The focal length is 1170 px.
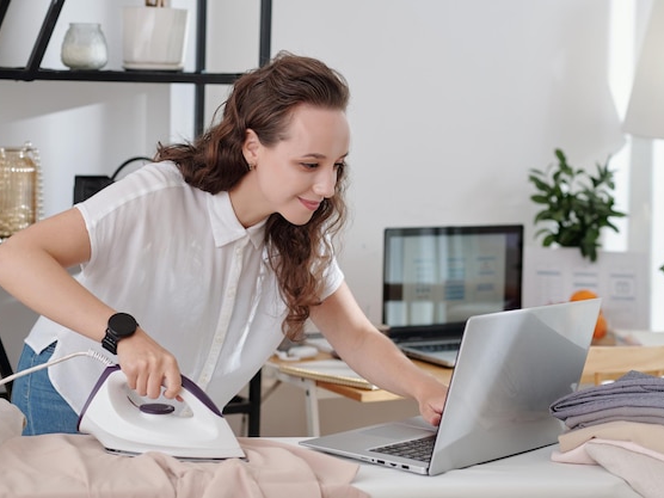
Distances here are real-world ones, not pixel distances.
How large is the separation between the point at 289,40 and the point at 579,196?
44.6 inches

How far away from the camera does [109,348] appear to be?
1.54m

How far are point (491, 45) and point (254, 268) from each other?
170 cm

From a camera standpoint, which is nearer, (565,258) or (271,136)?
(271,136)

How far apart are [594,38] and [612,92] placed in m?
0.19

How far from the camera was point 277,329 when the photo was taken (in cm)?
211

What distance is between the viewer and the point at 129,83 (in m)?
2.96

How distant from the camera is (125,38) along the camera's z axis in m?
2.77

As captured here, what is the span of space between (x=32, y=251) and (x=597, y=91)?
247 cm

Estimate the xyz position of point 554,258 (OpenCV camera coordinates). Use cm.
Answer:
(65, 3, 342)

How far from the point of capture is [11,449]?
1.41 m

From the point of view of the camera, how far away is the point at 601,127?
12.3ft

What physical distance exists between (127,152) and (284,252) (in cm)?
108

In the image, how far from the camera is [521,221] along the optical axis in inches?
145

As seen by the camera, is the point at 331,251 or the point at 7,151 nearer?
the point at 331,251

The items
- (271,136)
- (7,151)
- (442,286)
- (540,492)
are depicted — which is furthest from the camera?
(442,286)

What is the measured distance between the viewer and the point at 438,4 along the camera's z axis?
3.42 meters

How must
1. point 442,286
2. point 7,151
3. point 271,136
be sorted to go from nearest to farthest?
point 271,136 < point 7,151 < point 442,286

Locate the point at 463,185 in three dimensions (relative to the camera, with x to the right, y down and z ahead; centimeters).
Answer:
(40, -19, 354)

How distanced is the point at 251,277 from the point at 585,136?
196 cm

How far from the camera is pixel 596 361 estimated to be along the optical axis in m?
2.57

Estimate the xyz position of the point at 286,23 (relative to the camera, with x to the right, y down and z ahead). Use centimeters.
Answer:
(-13, -62, 322)

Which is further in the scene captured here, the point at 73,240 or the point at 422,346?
the point at 422,346
